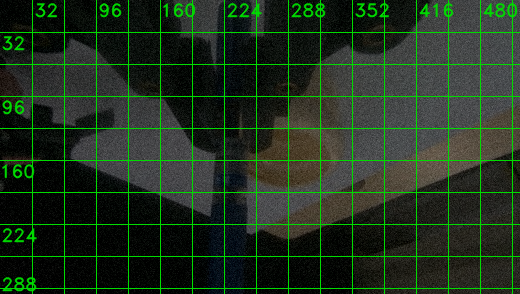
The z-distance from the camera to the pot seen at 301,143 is twenty-seven centimetres.
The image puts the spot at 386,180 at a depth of forty-two centimetres.
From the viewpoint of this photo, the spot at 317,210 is fifty-one centimetres away.
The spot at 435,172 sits thirty-nine centimetres from the camera.
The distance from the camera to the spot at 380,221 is one hundred seventy-one centimetres.
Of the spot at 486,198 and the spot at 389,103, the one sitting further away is the spot at 486,198.
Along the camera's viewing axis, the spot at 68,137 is twenty-seven centimetres out.
